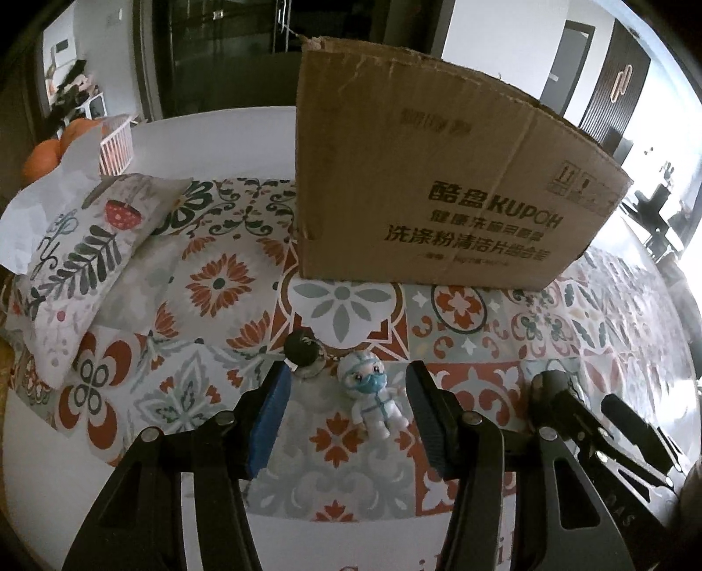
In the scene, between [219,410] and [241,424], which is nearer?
[241,424]

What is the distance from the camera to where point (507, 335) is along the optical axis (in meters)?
0.19

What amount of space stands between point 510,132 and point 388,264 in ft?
0.37

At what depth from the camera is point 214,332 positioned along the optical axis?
163 millimetres

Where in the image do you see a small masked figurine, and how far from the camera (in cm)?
[373,395], 13.1 cm

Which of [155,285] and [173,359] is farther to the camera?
[155,285]

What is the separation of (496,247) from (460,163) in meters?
0.08

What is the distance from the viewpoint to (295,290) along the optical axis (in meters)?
0.19

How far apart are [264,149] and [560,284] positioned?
0.40 metres

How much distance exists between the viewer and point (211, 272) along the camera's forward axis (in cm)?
18.8

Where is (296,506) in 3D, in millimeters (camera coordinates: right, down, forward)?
(-28, 112, 112)

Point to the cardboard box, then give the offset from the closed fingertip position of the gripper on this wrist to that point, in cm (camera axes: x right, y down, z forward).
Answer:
(439, 175), offset (4.5, -9.5, -1.3)

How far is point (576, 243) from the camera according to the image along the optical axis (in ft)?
0.51

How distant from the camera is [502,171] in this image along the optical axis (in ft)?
0.36

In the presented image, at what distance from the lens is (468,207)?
0.439 ft

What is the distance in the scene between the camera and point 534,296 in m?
0.21

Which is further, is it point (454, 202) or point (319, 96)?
point (454, 202)

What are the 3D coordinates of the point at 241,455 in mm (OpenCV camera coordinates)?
(-30, 45, 64)

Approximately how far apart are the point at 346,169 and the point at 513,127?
0.09 m
